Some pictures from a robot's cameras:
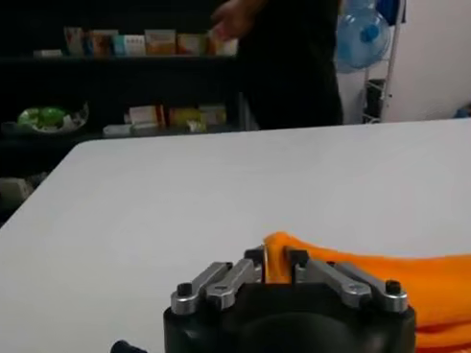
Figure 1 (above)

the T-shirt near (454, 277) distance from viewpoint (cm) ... 26
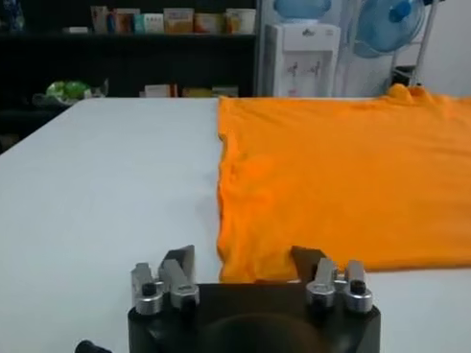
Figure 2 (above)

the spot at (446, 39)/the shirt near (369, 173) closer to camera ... shirt near (369, 173)
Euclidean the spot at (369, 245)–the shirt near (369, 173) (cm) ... 13
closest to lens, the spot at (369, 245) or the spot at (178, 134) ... spot at (369, 245)
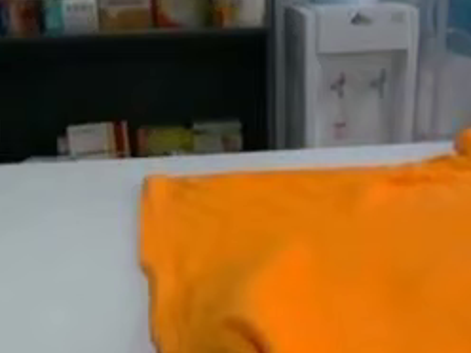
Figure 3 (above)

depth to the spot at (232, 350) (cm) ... 31
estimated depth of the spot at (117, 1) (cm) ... 181
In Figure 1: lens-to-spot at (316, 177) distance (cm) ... 46
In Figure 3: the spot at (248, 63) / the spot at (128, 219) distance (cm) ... 147
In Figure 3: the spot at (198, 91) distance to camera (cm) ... 198
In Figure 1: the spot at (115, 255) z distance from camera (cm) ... 33
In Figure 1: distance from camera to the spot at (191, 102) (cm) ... 188
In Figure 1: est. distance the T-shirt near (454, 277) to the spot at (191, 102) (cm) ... 176
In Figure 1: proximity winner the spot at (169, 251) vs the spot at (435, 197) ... spot at (169, 251)
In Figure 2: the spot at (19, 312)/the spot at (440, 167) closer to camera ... spot at (19, 312)
